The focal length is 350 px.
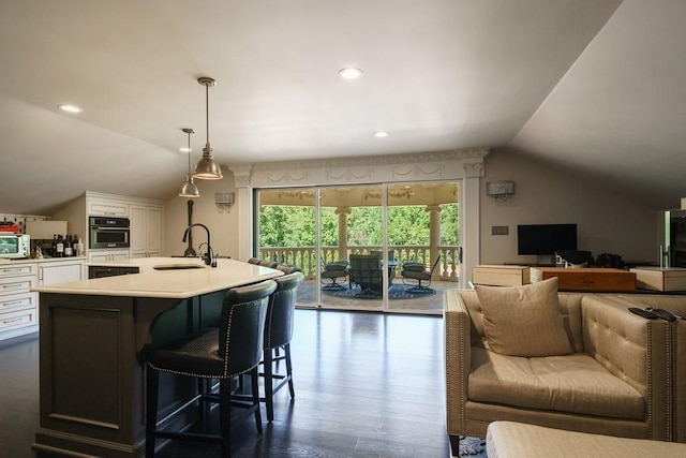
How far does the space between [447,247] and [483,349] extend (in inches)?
133

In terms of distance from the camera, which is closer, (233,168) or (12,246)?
(12,246)

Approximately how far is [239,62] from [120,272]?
2.73 meters

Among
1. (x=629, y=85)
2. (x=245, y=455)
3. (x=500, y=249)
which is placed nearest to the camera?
(x=245, y=455)

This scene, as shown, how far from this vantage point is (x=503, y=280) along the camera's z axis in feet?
9.80

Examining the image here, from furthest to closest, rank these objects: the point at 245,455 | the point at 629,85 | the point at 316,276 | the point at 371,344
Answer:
the point at 316,276, the point at 371,344, the point at 629,85, the point at 245,455

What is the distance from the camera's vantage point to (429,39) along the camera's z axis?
2141 mm

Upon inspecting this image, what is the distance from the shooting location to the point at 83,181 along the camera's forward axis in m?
4.76

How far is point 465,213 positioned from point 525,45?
3006 millimetres

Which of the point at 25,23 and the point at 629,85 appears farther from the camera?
the point at 629,85

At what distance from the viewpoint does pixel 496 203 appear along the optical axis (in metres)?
4.91

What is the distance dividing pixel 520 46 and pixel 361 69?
103 centimetres

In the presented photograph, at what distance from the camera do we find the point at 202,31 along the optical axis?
206cm

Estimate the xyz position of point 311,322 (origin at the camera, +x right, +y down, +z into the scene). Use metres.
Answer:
(-0.44, 1.30, 4.89)

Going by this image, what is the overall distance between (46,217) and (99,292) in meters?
4.54

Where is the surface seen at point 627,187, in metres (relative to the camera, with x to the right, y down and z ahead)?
(3.30, -0.49, 4.08)

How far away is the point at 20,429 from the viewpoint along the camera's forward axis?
85.6 inches

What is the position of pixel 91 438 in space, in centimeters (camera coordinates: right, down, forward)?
(-135, 112, 189)

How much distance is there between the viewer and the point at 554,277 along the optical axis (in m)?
2.41

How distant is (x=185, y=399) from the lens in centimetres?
229

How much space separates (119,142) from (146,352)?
342 cm

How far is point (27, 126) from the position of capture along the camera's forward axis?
340cm

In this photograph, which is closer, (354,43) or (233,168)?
(354,43)
